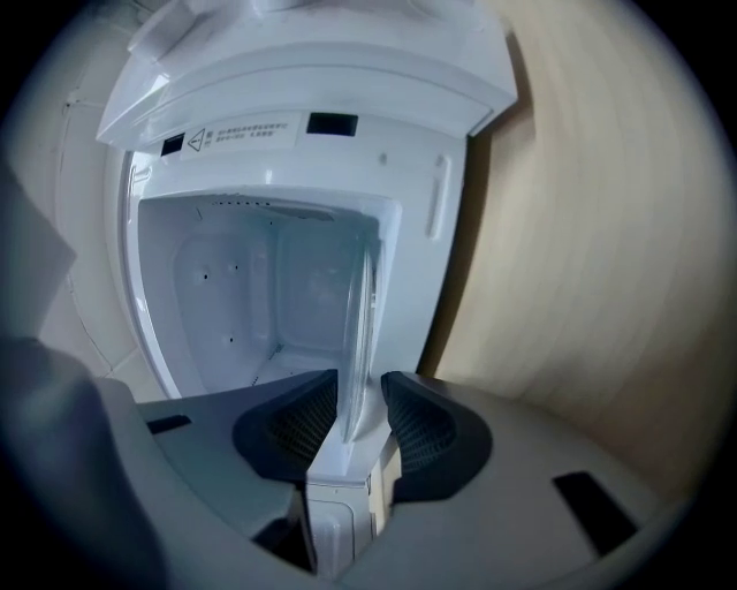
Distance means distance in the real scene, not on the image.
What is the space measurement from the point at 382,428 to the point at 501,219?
0.168 meters

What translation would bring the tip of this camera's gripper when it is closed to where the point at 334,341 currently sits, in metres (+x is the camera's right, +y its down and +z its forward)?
(-0.069, 0.059, 0.271)

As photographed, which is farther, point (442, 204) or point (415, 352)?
point (415, 352)

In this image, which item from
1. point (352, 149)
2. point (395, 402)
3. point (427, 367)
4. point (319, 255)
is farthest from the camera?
point (319, 255)

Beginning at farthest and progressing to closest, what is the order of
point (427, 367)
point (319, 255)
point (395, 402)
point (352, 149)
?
point (319, 255), point (427, 367), point (395, 402), point (352, 149)

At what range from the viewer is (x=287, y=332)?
1.205ft

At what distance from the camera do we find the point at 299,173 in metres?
0.069

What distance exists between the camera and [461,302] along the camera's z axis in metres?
0.102

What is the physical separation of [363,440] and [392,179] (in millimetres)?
192

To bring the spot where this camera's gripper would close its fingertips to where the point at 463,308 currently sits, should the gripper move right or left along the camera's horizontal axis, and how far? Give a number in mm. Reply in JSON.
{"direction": "right", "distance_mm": 66}

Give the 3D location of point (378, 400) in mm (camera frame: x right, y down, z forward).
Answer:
(7, 78, 112)

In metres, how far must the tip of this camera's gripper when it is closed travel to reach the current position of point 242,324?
0.255

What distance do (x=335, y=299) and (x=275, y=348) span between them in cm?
18.0

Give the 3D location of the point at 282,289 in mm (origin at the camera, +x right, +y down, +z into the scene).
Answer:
(-178, -4, 339)

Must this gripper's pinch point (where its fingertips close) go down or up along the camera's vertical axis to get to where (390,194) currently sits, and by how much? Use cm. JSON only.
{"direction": "up", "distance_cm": 9.9}

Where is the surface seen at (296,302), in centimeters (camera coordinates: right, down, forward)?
(-15.2, 2.3, 35.1)

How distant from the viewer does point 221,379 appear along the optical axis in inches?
6.78

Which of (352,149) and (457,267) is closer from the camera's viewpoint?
(352,149)

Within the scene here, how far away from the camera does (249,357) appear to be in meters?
0.264

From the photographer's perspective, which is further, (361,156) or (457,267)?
(457,267)

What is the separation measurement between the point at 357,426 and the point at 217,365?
19.8 cm

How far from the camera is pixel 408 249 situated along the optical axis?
83 millimetres

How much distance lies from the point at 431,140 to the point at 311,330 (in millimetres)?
375

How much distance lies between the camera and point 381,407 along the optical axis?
116 millimetres

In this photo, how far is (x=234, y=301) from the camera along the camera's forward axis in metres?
0.232

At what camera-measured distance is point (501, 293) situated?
0.239 feet

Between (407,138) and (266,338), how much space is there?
1.266 ft
